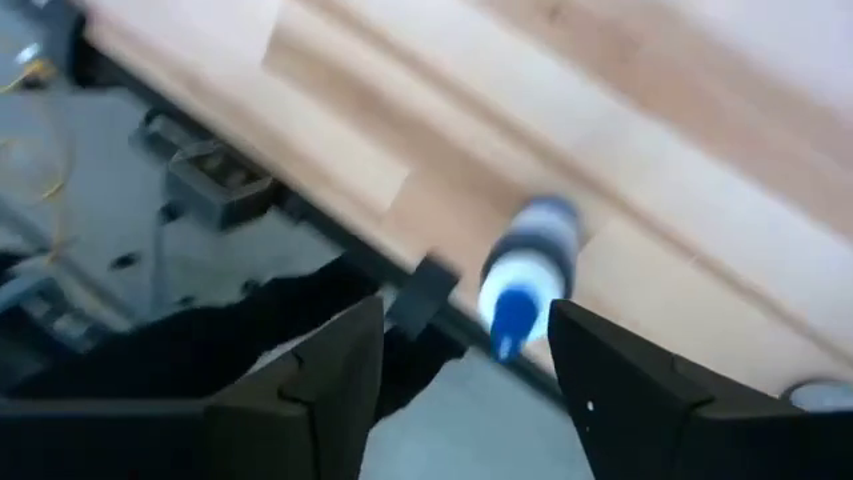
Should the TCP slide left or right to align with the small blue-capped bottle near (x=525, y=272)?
right

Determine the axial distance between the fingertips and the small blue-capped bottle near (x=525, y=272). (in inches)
1.6 in

